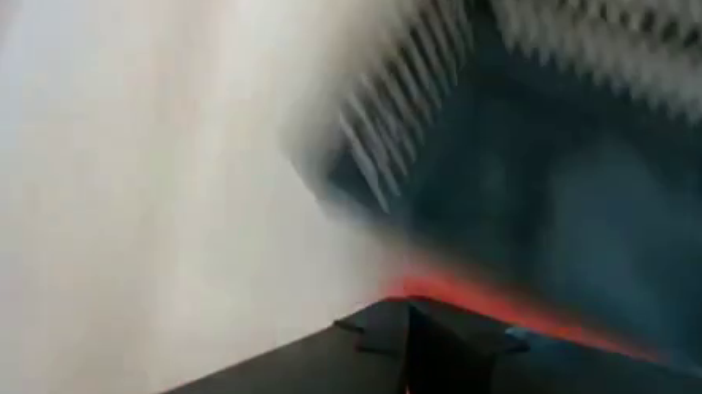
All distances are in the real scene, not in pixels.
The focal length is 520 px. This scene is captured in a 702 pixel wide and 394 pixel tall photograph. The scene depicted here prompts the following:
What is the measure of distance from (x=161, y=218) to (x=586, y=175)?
154 mm

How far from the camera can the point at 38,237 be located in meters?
0.179

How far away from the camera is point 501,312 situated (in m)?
0.172

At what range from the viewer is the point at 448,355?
73 millimetres

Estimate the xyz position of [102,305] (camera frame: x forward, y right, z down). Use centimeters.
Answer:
(17.1, -8.4, 3.7)

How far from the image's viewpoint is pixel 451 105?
0.197 meters

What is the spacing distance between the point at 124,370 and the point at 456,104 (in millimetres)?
150

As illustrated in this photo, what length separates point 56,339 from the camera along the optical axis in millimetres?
167

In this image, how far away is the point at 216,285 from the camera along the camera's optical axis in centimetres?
17.3

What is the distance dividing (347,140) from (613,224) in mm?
100

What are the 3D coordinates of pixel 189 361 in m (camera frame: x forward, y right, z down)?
(0.164, -0.053, 0.054)

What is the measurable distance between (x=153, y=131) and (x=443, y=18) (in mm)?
118

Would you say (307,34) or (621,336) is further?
(307,34)

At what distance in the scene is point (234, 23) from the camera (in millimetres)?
208

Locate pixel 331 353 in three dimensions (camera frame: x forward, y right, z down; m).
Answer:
(0.062, -0.002, 0.019)

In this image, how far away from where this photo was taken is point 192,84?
0.199 metres

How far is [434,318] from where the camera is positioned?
81 mm

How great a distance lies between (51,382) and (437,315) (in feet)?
0.467

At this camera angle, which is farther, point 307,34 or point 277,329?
point 307,34

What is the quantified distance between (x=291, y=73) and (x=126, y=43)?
0.218 ft
